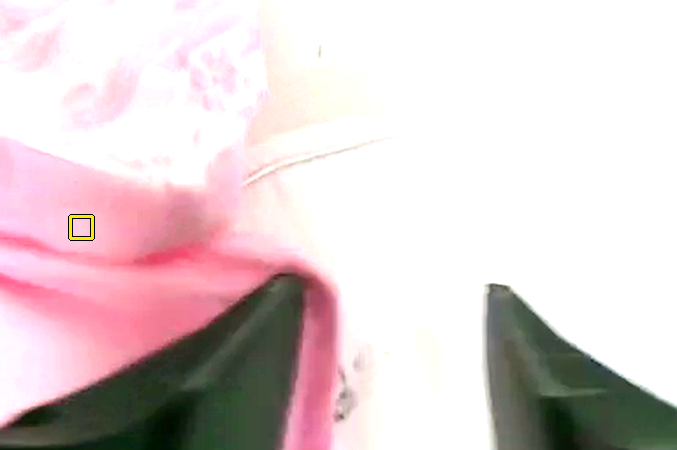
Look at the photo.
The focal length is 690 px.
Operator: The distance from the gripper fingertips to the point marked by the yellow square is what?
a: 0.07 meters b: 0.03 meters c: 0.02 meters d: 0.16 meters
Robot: a
